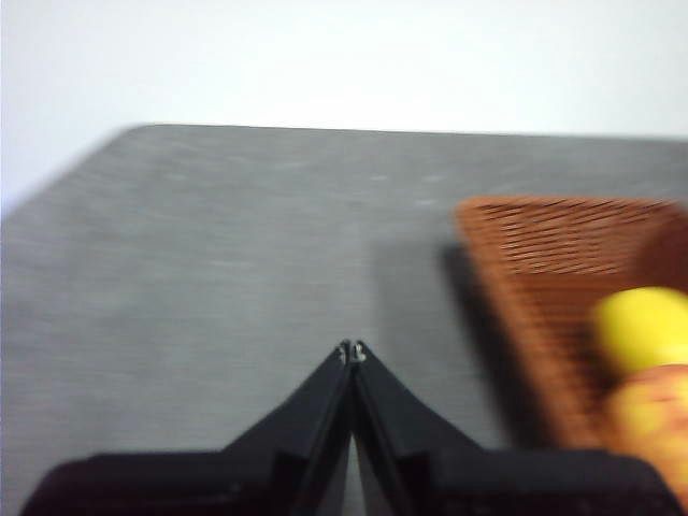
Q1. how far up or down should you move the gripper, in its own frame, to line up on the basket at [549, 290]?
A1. down: 8.3 centimetres

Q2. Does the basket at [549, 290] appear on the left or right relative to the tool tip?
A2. right

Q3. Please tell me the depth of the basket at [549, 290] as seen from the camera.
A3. roughly 37.6 centimetres

